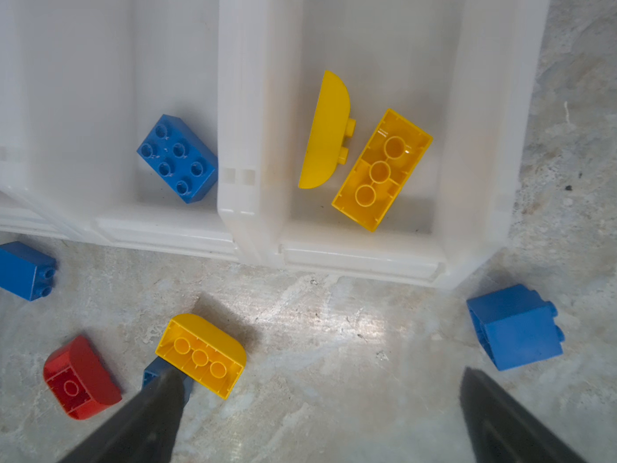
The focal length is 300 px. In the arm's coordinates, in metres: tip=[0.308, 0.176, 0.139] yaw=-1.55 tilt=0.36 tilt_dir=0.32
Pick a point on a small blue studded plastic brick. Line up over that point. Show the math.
Small blue studded plastic brick: pixel (22, 267)
Spot straight below the gripper: (349, 268)
Offset right in the image ≈ -0.259 m
Offset up in the image ≈ -0.006 m
Image right, in the arm's axes = (cos(yaw), sin(yaw)) = (cos(-1.55), sin(-1.55)) = (0.021, -1.000)
Image up, in the arm's axes = (-sin(yaw), cos(yaw)) = (1.000, 0.021)
Move = offset right × image right + offset up × image up = -0.259 × (0.021, -1.000) + (-0.006) × (1.000, 0.021) = (-0.011, 0.259) m
Target = tip + move = (0.308, 0.176) + (-0.011, 0.259) = (0.297, 0.435) m
Distance to move = √((-0.011)² + 0.259²) = 0.259 m
Lined up already (within 0.02 m)? 0.259 ≥ 0.02, so no
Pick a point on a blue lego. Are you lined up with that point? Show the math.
Blue lego: pixel (519, 333)
Spot straight below the gripper: (349, 268)
Offset right in the image ≈ 0.105 m
Offset up in the image ≈ -0.026 m
Image right, in the arm's axes = (cos(yaw), sin(yaw)) = (cos(-1.55), sin(-1.55)) = (0.021, -1.000)
Image up, in the arm's axes = (-sin(yaw), cos(yaw)) = (1.000, 0.021)
Move = offset right × image right + offset up × image up = 0.105 × (0.021, -1.000) + (-0.026) × (1.000, 0.021) = (-0.024, -0.106) m
Target = tip + move = (0.308, 0.176) + (-0.024, -0.106) = (0.284, 0.070) m
Distance to move = √((-0.024)² + (-0.106)²) = 0.109 m
Lined up (within 0.02 m)? 0.109 ≥ 0.02, so no
